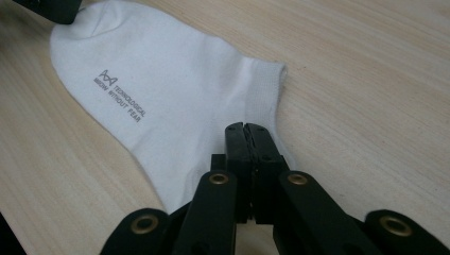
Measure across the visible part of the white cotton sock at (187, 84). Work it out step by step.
Actual size ≈ 8.6 cm
Endpoints: (119, 141), (233, 47)
Apparent size = √((233 - 119)² + (141 - 47)²) = 148 px
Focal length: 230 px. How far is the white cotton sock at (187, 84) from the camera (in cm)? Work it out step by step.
Depth = focal length × actual size / apparent size = 230 × 8.6 / 148 = 13.4 cm
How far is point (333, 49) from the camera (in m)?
0.137
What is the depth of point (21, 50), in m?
0.167
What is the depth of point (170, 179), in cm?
10.2
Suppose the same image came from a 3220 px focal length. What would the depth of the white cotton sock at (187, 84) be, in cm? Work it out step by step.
Depth = focal length × actual size / apparent size = 3220 × 8.6 / 148 = 187.1 cm
